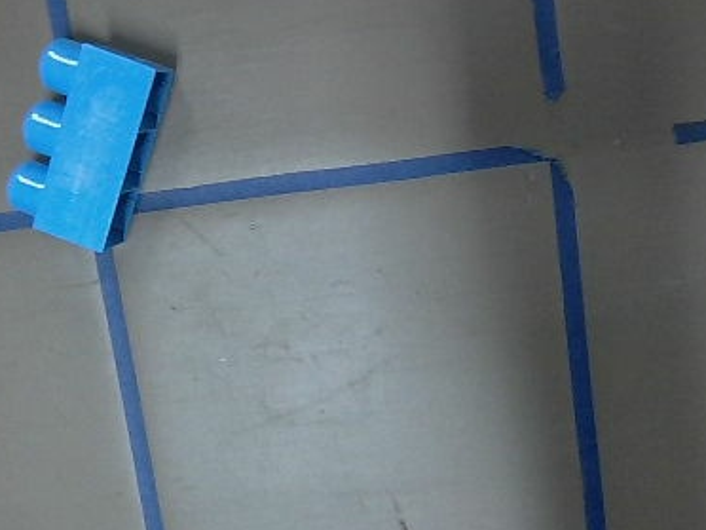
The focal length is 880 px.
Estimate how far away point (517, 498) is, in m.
0.470
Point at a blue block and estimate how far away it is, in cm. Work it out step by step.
Pixel: (93, 133)
Edges: (58, 235), (112, 51)
Size in pixels = sqrt((112 - 58)^2 + (235 - 51)^2) = 192 px
Physical size ≈ 9.3 cm
Distance = focal length * physical size / size in pixels = 880 * 9.3 / 192 = 42.6 cm
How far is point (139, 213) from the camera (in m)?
0.459
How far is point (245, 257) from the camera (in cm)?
45.9
